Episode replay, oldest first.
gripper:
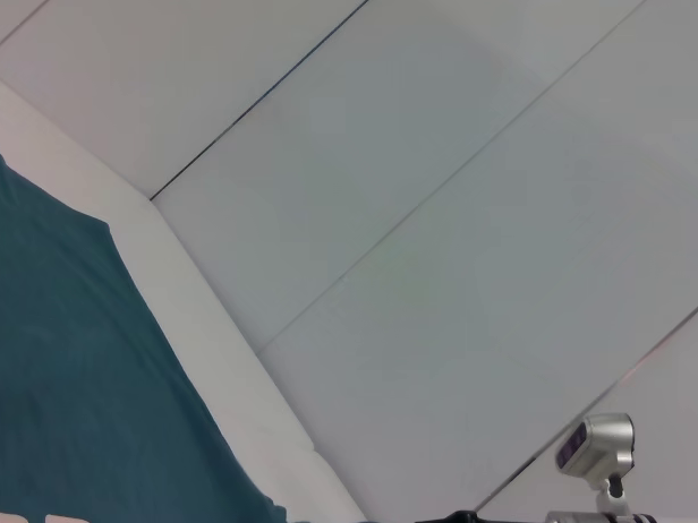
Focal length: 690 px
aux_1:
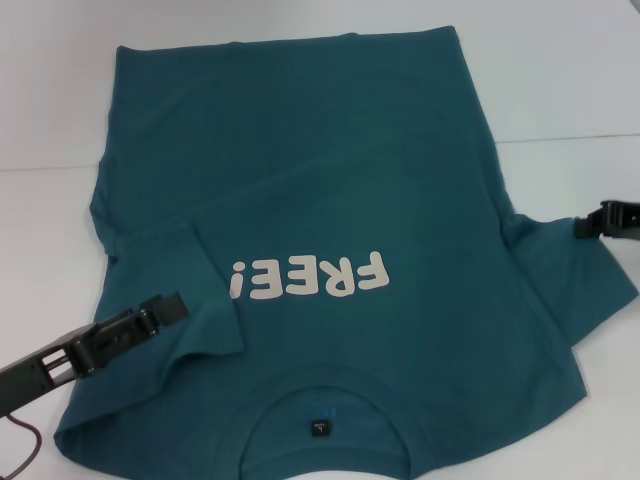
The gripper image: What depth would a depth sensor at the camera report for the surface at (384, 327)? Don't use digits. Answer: One hundred one centimetres
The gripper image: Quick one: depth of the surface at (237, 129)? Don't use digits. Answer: One hundred twenty-four centimetres
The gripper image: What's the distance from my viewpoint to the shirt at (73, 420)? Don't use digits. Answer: Forty-five centimetres
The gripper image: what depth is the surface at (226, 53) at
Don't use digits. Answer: One hundred fifteen centimetres
